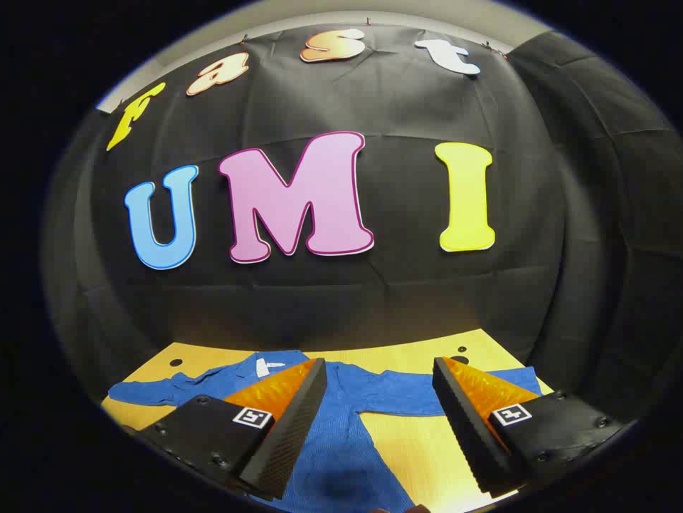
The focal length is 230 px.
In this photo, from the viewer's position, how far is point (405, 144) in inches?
18.24

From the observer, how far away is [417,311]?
1.837 feet

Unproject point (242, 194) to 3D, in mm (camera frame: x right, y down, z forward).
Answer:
(-243, -168, 494)

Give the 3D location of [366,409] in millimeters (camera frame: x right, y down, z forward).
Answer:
(35, 328, 340)

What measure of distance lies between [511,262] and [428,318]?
30.6 centimetres

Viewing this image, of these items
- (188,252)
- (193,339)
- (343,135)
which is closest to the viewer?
(343,135)

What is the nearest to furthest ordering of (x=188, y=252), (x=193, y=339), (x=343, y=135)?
(x=343, y=135) → (x=188, y=252) → (x=193, y=339)

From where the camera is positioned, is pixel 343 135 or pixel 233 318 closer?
pixel 343 135

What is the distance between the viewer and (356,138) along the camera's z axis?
46.1 cm

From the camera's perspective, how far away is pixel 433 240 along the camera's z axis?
508 millimetres

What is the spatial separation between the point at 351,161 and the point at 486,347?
626 mm

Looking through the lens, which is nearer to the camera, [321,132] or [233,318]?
[321,132]

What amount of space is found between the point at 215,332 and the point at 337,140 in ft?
2.27

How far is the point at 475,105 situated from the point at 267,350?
1.02m

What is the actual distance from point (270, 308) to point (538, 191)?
2.829 feet

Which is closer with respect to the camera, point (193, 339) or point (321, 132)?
point (321, 132)

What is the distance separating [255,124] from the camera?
46.2 cm

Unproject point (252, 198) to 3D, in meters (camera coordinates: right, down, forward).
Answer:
(-0.215, -0.154, 0.496)

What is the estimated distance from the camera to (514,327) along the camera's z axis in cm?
56.6

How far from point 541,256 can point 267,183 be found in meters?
0.81

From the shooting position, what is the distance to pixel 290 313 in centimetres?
56.5

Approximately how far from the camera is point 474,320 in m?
0.56

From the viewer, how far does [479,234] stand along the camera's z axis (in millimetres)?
501
